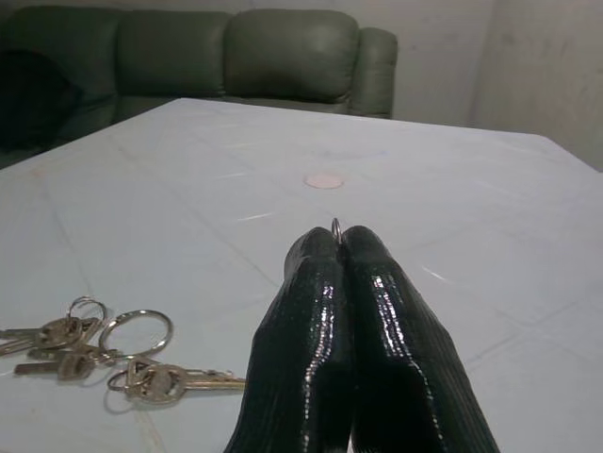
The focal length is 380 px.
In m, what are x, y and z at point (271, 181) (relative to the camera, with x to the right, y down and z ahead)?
(-0.033, -0.048, 0.439)

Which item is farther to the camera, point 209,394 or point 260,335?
point 209,394

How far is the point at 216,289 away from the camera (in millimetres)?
261

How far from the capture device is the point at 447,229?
0.35 m

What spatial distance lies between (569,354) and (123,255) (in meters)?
0.31

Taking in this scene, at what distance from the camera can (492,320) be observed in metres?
0.24

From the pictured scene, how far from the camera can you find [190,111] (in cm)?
83.7

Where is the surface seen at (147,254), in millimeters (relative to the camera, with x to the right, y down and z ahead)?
(-120, 24, 298)

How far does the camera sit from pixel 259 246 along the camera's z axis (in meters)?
0.31

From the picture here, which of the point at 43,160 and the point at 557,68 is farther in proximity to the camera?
the point at 557,68

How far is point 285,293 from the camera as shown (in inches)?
2.76

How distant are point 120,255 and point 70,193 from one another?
5.97 inches

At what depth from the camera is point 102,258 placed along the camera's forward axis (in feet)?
0.96

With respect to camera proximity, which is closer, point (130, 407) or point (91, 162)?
point (130, 407)

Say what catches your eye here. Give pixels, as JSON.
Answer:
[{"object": "small metal ring", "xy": [336, 227]}]

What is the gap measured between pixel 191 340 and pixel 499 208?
34.1 centimetres

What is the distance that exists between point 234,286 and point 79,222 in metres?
0.18

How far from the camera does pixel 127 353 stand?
20.7 cm
